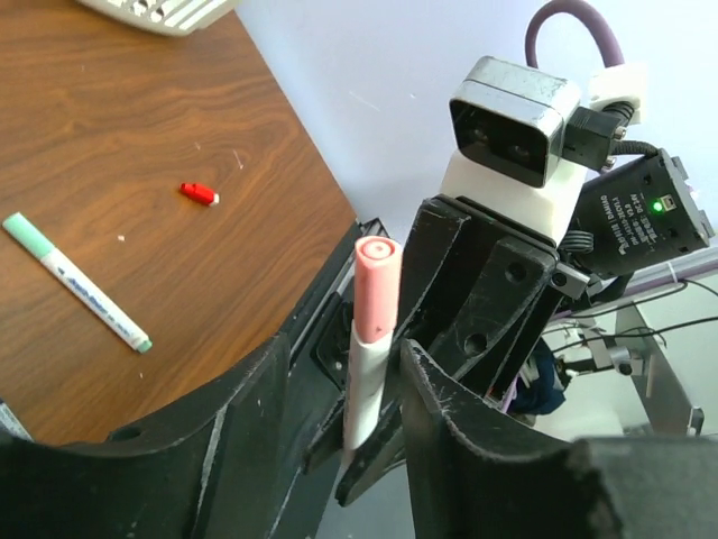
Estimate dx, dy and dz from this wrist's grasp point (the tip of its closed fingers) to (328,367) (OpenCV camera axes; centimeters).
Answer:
(-3.6, 8.6, 36.3)

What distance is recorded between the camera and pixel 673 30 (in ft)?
1.91

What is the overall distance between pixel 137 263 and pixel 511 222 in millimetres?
297

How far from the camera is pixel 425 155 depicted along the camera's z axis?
2.472 feet

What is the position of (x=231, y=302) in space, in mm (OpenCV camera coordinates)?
(-132, 29, 430)

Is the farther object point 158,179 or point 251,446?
point 158,179

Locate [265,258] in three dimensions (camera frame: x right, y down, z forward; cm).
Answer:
(-11.5, -1.6, 50.1)

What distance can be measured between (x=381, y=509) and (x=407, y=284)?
1.355ft

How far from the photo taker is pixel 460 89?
6.58 inches

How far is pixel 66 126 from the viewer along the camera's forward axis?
0.34 m

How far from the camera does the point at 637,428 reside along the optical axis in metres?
2.46

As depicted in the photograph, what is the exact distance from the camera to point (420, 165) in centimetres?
76.4

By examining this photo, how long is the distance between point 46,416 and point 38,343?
0.04 meters

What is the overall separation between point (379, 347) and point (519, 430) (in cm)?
6.2

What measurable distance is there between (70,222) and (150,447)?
32.1cm

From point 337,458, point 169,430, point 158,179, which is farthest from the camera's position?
point 337,458

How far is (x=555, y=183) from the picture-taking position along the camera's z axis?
0.18 metres

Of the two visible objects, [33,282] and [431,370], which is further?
[33,282]

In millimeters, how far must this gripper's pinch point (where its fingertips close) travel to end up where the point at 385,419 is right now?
45

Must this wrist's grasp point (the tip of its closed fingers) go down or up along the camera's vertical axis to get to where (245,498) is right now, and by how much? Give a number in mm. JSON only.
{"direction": "down", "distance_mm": 24}

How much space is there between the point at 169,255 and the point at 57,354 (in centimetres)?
12.9

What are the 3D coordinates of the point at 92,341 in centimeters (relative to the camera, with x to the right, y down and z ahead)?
(-18.9, 4.7, 30.0)

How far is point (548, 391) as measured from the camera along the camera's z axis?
53.72 inches

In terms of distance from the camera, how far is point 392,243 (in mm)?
116

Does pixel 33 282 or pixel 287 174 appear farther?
pixel 287 174

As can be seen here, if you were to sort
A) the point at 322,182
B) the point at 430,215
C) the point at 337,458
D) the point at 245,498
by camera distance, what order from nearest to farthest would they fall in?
the point at 245,498 → the point at 430,215 → the point at 337,458 → the point at 322,182

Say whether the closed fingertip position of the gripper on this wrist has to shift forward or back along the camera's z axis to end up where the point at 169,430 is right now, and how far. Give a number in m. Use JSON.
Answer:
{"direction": "back", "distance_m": 0.075}
